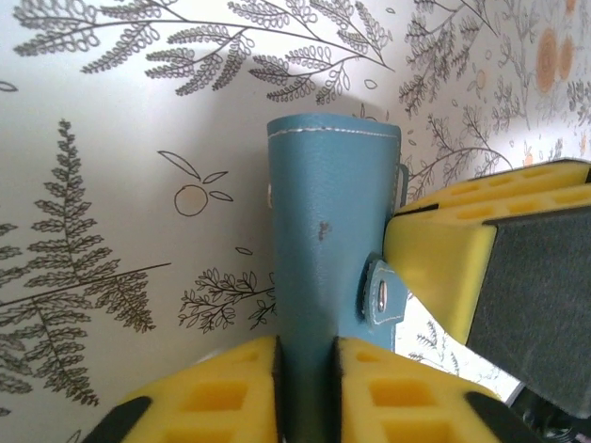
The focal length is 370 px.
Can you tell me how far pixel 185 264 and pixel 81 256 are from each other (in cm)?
2.4

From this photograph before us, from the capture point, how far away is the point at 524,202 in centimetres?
9.8

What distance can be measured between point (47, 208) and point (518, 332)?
112 mm

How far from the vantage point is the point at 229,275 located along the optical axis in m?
0.10

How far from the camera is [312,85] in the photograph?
0.11 m

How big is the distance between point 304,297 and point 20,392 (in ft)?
0.20

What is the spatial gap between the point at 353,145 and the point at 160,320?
62mm

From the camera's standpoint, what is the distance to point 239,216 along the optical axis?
0.10 m

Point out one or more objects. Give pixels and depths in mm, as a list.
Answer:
- blue-teal leather wallet (326, 220): 79 mm

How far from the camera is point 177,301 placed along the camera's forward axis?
0.09 meters

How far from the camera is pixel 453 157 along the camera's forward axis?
172 millimetres

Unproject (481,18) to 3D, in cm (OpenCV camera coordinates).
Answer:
(8.8, -9.6, 16.9)

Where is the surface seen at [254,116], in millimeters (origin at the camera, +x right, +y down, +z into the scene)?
(-11, -28, 98)

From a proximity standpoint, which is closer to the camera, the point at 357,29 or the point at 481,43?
the point at 357,29

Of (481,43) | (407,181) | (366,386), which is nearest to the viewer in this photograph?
(366,386)

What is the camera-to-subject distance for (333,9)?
0.362 feet

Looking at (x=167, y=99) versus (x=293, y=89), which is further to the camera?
(x=293, y=89)

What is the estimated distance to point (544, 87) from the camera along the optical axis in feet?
0.78
